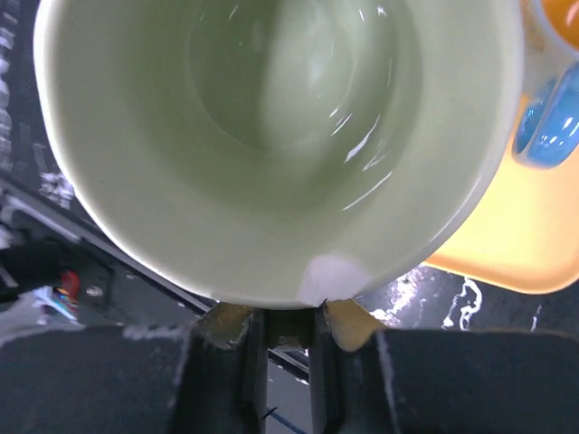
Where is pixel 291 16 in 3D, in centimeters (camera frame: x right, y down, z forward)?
(-0.1, -7.6, 13.0)

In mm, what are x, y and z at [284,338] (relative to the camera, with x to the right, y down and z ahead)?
(-3, 35, 106)

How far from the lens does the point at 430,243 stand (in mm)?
83

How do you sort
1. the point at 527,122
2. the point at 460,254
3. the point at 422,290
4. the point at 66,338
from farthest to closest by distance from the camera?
the point at 422,290 → the point at 460,254 → the point at 527,122 → the point at 66,338

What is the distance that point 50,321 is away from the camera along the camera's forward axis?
511 mm

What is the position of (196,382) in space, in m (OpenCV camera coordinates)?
(-0.012, 0.020, 0.043)

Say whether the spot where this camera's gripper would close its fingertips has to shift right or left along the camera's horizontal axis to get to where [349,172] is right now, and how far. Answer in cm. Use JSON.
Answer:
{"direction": "right", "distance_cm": 2.2}

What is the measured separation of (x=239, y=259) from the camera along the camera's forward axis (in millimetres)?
96

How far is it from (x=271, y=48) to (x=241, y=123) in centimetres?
3.1

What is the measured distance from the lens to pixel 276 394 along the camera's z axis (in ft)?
1.223

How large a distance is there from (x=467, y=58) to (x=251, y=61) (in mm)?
84

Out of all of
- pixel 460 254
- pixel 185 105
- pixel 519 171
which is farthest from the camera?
pixel 460 254

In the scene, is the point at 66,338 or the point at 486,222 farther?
the point at 486,222

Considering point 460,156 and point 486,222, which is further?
point 486,222

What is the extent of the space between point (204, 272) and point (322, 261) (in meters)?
0.032

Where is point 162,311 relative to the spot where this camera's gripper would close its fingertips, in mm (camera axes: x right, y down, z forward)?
(-152, 87, 267)

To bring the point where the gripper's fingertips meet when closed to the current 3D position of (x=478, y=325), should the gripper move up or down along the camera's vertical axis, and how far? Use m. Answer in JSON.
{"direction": "down", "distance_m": 0.066}

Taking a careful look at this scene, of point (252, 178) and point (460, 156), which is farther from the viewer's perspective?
point (252, 178)

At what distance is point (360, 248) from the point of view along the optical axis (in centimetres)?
9.6

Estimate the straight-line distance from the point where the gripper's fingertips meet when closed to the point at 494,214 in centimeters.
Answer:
19.1

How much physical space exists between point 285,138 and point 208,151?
0.035 metres

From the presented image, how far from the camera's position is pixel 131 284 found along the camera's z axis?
42.8 cm

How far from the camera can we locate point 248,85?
13.9cm

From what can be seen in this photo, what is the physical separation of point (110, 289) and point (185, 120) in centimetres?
39.5

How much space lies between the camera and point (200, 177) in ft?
0.382

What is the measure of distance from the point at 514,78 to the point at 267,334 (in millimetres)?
85

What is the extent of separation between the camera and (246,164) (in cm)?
14.0
